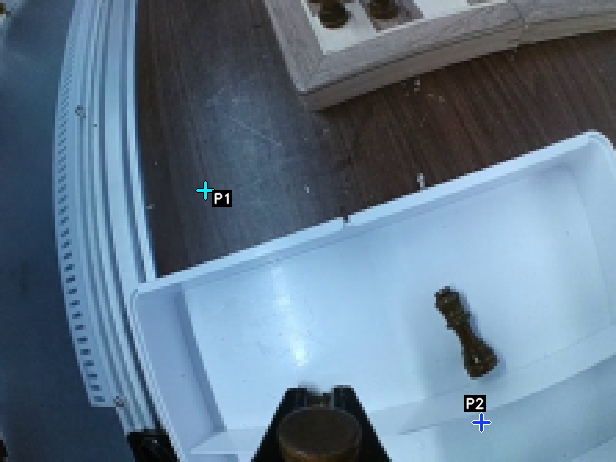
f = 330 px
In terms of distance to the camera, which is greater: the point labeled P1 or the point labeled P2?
point labeled P1
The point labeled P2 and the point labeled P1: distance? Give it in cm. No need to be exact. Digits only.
22
